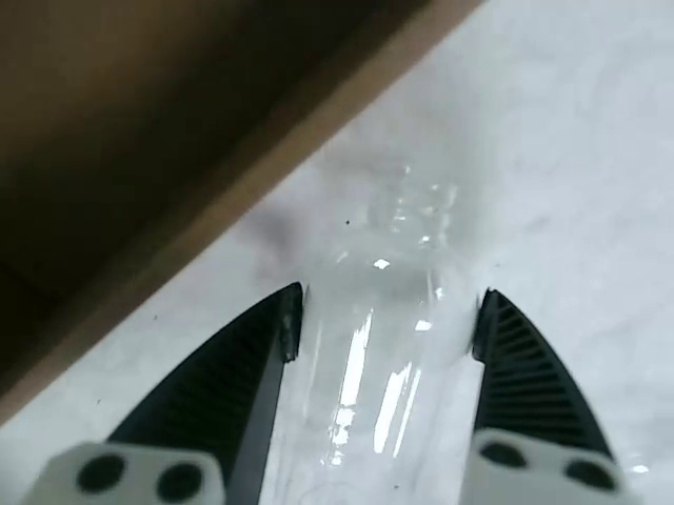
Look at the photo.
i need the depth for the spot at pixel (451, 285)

The spot at pixel (451, 285) sits about 0.139 m away.

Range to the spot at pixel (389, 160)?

Maybe 0.124 m.

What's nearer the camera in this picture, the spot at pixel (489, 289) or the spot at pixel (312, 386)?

the spot at pixel (489, 289)

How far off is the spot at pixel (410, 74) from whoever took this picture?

I'd estimate 0.113 m.

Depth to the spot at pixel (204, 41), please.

0.111 m from the camera.

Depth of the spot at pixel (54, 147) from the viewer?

Around 0.123 m.

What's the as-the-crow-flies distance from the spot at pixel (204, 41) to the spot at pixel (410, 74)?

Somewhere around 0.049 m.

